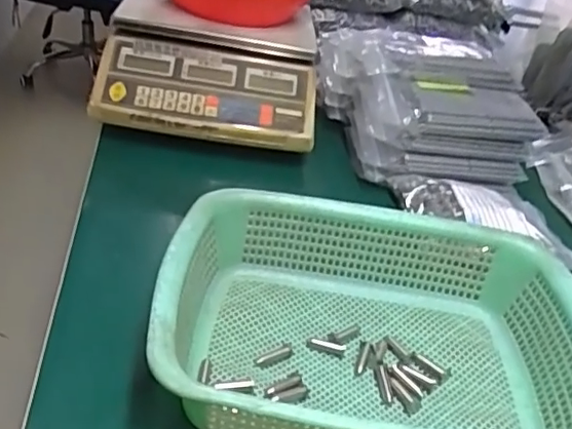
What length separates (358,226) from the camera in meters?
0.490

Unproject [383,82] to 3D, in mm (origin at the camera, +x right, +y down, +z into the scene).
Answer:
(111, -150, 694)

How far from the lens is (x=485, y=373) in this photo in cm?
46.0

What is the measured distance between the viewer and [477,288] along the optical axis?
0.508 meters

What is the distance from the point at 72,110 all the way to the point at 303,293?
2.182m

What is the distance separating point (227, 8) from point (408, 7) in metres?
0.402

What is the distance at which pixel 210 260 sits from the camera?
0.467m

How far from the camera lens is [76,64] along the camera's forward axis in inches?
88.52

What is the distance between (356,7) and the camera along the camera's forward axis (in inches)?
38.57

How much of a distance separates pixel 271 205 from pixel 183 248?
0.327ft

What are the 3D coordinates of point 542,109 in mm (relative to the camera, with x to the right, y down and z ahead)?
(390, -159, 935)

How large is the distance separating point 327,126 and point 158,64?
0.234 meters

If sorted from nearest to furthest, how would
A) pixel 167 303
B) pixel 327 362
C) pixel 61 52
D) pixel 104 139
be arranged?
pixel 167 303 < pixel 327 362 < pixel 104 139 < pixel 61 52

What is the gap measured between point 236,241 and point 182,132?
216 mm

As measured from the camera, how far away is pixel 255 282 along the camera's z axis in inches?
19.60

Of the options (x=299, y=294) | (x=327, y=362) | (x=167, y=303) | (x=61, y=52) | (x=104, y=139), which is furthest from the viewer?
(x=61, y=52)

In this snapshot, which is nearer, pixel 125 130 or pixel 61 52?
pixel 125 130

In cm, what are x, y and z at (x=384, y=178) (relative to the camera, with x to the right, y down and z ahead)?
(11.1, -4.0, 67.9)

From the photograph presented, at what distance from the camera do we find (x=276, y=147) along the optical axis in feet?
2.250

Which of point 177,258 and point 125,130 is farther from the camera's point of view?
point 125,130

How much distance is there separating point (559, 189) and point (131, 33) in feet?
1.758

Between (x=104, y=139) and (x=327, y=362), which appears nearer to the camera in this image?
(x=327, y=362)

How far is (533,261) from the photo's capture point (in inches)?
18.60
